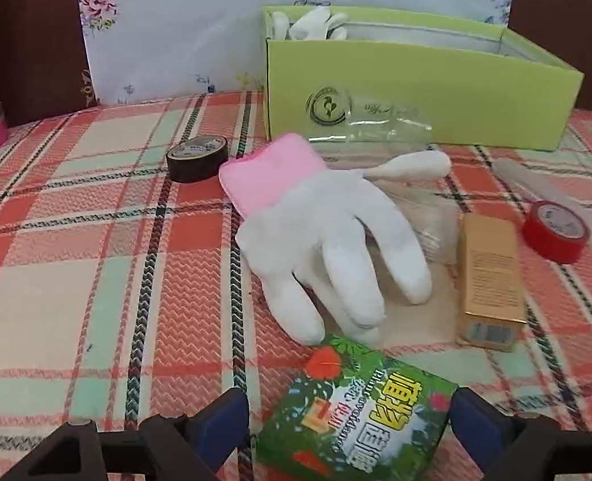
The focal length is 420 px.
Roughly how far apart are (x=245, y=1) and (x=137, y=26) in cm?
11.8

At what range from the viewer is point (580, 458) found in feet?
0.234

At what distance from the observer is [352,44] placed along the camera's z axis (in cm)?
28.4

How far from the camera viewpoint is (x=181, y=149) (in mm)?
298

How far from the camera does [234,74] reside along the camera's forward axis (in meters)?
0.450

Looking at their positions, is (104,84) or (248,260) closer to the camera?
(248,260)

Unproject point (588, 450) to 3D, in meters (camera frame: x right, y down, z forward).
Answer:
(0.066, 0.047, 0.071)

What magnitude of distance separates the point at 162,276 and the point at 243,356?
0.239 ft

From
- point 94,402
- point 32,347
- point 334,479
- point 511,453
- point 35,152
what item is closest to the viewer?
point 511,453

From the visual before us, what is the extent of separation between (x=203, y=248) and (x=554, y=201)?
0.840 ft

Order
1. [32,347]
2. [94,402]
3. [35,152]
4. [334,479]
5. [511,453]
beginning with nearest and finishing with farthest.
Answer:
[511,453] → [334,479] → [94,402] → [32,347] → [35,152]

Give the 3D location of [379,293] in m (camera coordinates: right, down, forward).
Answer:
(0.037, 0.024, 0.187)

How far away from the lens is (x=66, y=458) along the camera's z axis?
79 mm

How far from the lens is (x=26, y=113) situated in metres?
0.432

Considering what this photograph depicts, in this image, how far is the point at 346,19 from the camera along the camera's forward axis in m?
0.404

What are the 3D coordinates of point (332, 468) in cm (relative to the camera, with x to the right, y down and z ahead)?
(1.0, 7.2, 12.0)

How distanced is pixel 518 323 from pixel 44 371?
9.21 inches

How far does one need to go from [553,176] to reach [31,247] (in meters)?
0.420

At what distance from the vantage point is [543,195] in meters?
0.283

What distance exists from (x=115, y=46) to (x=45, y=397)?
1.249 ft

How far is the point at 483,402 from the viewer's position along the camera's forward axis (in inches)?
4.51

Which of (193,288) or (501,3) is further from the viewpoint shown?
(501,3)

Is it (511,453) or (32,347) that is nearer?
(511,453)
